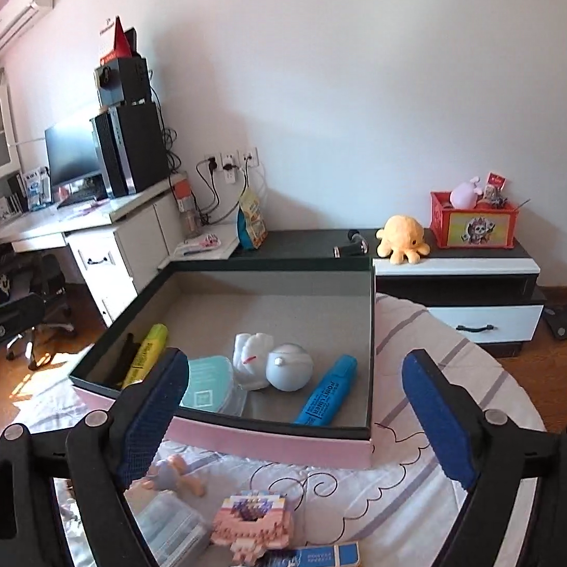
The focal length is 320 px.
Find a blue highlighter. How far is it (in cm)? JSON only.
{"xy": [326, 397], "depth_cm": 25.5}
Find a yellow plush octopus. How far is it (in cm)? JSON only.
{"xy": [404, 236], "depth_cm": 106.0}
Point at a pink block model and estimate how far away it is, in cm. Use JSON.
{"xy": [253, 522], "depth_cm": 15.8}
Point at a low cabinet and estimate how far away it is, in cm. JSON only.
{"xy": [456, 267], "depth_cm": 100.1}
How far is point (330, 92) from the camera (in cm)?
113.1
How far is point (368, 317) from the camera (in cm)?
36.4
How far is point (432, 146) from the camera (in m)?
1.15
